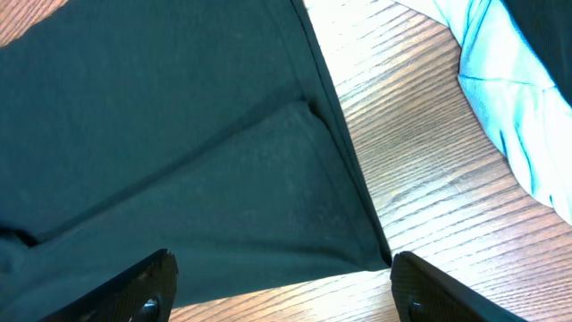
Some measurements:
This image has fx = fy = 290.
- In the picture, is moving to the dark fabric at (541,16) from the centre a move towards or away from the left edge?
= away from
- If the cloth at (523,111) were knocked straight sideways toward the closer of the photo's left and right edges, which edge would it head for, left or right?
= right
